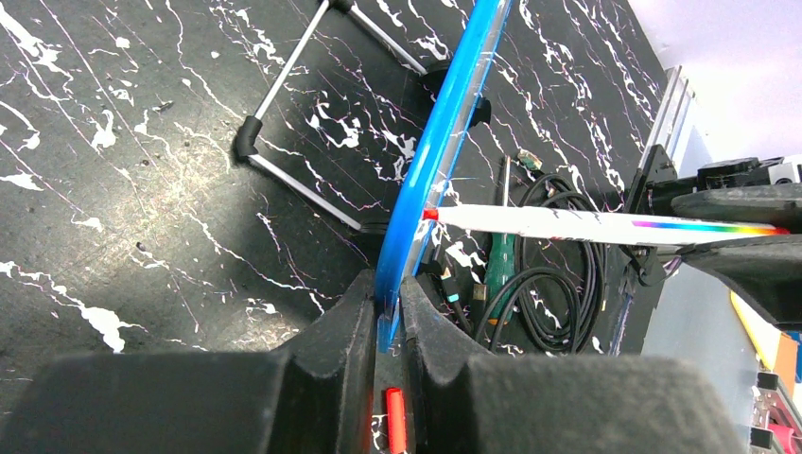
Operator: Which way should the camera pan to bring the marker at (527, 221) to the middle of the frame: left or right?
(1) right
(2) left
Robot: (1) right
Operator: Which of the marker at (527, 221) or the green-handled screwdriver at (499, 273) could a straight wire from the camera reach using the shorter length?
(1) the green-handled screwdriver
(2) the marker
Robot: (2) the marker
